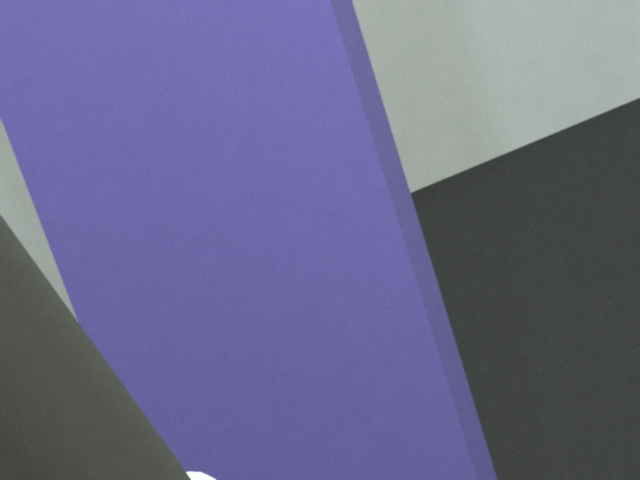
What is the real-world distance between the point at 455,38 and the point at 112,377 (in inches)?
93.27

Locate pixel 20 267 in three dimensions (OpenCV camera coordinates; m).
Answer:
(-0.076, 0.007, 0.565)

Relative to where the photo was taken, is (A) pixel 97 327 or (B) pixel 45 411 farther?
(A) pixel 97 327

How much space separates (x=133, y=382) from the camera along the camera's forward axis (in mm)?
1690

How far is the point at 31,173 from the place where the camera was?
1624mm

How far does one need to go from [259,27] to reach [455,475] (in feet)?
1.232

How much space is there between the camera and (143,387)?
169.0cm

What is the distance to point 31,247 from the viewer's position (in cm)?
283.4

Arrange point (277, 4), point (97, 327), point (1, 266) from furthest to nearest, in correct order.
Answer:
point (97, 327) → point (277, 4) → point (1, 266)

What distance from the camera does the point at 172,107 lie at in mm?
1570

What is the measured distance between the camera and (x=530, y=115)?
9.830 ft

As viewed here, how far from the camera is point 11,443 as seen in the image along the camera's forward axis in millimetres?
571

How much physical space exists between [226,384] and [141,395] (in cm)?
7.0

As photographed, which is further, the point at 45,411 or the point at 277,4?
the point at 277,4

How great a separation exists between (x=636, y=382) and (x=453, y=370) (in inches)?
29.76

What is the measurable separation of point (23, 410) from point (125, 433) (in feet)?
0.101

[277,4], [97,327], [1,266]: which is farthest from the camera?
[97,327]

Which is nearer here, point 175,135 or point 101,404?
point 101,404

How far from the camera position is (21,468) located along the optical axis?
0.575m

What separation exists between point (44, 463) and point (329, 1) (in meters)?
0.958

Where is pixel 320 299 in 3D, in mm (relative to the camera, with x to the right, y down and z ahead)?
(0, 43, 1616)

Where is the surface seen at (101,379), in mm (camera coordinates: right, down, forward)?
(-57, 36, 581)

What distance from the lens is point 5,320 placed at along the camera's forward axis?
56.0 centimetres
